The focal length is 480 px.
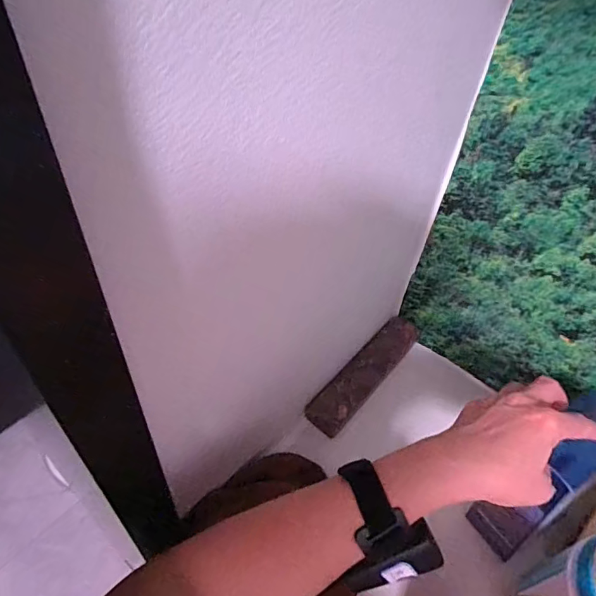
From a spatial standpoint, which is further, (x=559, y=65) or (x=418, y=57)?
(x=559, y=65)

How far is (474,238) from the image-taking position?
20.98 inches

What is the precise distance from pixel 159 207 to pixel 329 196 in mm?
156

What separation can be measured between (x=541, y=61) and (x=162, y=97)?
0.356 m

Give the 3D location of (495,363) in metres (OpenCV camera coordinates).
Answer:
(0.253, 0.084, 0.613)

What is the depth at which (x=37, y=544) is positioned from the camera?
49.46 inches

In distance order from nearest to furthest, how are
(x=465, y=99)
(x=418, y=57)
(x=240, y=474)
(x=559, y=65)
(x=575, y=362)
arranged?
(x=418, y=57) < (x=559, y=65) < (x=465, y=99) < (x=240, y=474) < (x=575, y=362)

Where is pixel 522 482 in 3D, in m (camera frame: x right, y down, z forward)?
(0.154, 0.126, 0.328)

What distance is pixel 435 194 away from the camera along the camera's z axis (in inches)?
20.49

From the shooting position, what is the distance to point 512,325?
0.564 metres

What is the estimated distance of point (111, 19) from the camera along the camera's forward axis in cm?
14.5

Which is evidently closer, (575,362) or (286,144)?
(286,144)

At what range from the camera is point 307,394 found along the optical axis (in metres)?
0.563

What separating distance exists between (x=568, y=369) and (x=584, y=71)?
32.1cm

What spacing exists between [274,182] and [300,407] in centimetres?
34.9

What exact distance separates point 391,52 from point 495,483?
28.6 centimetres

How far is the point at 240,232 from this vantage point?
0.887 ft

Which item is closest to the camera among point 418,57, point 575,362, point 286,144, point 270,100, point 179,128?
point 179,128

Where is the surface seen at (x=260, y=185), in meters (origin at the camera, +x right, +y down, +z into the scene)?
(-0.020, -0.061, 0.258)

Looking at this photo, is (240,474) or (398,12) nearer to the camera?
(398,12)

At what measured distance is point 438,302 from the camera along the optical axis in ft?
2.033

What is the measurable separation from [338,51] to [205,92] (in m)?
0.090

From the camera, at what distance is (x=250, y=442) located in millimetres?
496
